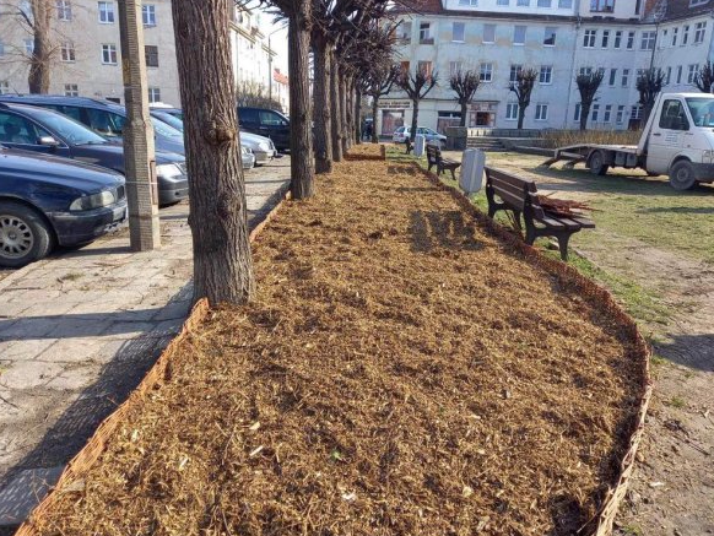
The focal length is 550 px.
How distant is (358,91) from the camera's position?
107ft

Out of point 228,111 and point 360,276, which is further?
point 360,276

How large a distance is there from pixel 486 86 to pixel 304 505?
56454mm

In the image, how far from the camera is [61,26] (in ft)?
146

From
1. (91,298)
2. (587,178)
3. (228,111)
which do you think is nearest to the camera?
(228,111)

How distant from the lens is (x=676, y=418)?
340cm

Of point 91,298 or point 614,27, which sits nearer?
point 91,298

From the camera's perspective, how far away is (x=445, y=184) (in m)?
12.6

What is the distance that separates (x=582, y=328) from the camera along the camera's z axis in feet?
14.4

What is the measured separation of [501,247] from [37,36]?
3251cm

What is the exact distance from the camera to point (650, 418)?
11.1 ft

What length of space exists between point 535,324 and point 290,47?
7.49 metres

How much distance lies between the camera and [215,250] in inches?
174

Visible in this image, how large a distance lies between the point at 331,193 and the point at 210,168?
6648mm

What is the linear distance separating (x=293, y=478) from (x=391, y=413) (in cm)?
72

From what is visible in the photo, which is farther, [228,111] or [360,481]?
[228,111]

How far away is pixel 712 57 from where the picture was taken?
45149mm

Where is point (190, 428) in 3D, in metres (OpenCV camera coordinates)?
(-0.87, 0.84, 2.89)

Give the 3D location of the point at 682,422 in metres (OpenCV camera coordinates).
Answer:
(2.01, 0.95, 3.37)

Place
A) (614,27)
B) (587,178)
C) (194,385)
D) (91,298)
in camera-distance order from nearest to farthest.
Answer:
1. (194,385)
2. (91,298)
3. (587,178)
4. (614,27)

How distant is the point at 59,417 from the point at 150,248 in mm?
3989

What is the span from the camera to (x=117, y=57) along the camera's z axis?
4592 centimetres

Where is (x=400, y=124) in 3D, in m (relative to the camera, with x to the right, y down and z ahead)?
(4.49, -14.80, 56.55)
